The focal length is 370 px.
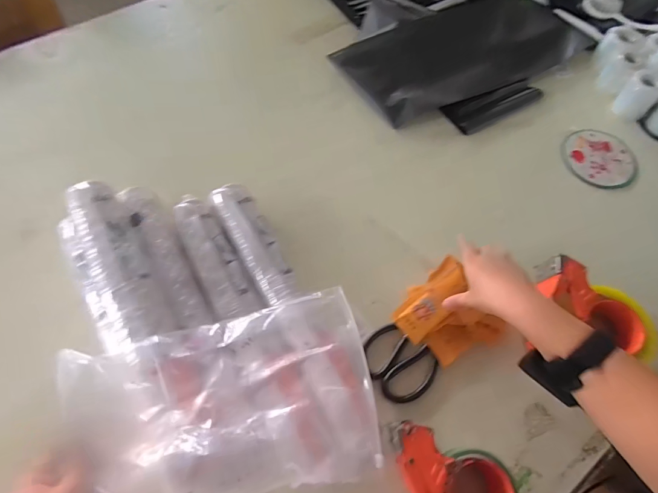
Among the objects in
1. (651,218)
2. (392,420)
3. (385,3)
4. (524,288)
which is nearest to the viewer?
(524,288)

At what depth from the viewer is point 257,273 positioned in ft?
1.68

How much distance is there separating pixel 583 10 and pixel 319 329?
0.95 metres

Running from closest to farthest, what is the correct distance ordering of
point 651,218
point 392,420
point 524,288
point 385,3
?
1. point 524,288
2. point 392,420
3. point 651,218
4. point 385,3

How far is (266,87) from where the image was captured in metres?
0.79

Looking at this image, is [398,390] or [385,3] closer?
[398,390]

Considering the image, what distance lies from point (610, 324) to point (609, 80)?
536 mm

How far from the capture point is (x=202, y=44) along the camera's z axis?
845 mm

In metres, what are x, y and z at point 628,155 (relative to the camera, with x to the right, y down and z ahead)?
(0.579, -0.175, 0.684)

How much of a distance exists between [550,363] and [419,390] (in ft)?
0.58

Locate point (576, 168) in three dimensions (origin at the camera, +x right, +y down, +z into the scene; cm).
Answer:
(46.1, -14.4, 66.4)

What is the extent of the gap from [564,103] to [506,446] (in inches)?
25.82

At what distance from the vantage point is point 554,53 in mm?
775

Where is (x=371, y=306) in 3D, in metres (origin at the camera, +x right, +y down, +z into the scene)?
(0.066, 0.094, 0.549)

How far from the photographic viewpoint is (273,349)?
45.2cm

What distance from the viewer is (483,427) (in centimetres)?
46.0

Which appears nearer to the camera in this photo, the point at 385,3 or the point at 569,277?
the point at 569,277

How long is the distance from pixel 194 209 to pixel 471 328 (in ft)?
1.41

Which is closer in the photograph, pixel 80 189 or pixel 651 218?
pixel 80 189

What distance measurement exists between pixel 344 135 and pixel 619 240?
0.50 metres

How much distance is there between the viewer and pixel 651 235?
1.889 ft

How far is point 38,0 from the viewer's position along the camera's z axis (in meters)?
0.99

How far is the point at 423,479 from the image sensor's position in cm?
38.4
